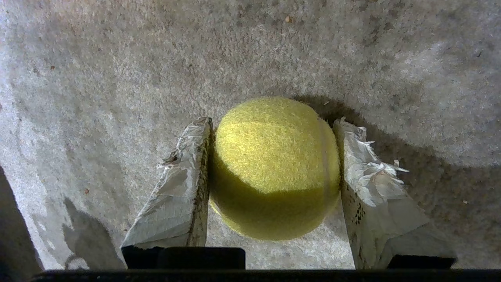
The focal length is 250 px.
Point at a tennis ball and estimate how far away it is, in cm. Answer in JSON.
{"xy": [274, 168], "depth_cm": 9.8}
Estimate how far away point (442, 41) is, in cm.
9.8
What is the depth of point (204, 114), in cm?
16.8
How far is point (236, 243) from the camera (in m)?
0.199
